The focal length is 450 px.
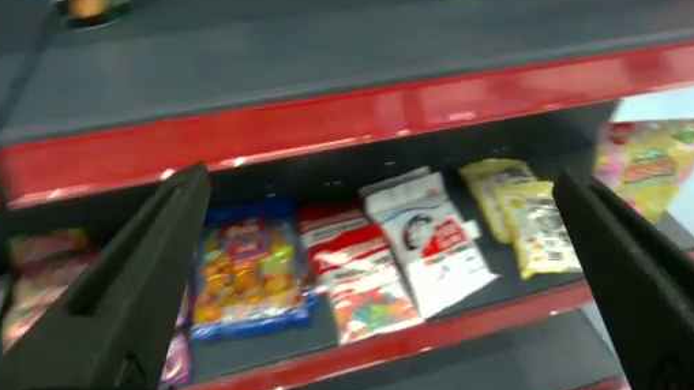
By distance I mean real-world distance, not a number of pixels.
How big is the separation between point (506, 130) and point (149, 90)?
675 mm

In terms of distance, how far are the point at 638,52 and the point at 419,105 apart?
202mm

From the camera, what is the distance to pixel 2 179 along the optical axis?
1.002ft

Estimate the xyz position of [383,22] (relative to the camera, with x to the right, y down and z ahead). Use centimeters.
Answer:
(3.5, -16.2, 41.9)

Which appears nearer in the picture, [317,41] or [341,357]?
[317,41]

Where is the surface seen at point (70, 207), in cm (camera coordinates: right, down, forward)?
(-46.4, 2.2, 74.3)

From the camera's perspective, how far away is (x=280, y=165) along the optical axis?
2.488 ft

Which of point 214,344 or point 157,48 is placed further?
point 214,344

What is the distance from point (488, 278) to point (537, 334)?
43.8cm

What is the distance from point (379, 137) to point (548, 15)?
214 millimetres

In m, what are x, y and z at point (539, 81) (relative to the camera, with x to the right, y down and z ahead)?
(0.158, -0.094, 0.364)

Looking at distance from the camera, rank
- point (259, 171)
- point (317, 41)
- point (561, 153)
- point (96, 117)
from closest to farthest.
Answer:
1. point (96, 117)
2. point (317, 41)
3. point (259, 171)
4. point (561, 153)

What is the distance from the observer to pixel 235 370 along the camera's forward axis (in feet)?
1.950

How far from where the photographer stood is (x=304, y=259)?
0.695 meters

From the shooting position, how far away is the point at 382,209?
2.380 feet

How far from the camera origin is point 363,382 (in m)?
0.966

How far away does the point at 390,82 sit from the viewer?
342 millimetres

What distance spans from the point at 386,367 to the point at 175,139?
0.817 meters

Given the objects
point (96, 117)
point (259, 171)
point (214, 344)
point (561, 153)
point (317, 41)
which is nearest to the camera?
point (96, 117)

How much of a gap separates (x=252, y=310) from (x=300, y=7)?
1.316 feet

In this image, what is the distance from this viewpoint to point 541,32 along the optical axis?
1.274 feet

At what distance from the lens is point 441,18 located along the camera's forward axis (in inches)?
16.61

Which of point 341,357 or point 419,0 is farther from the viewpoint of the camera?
point 341,357
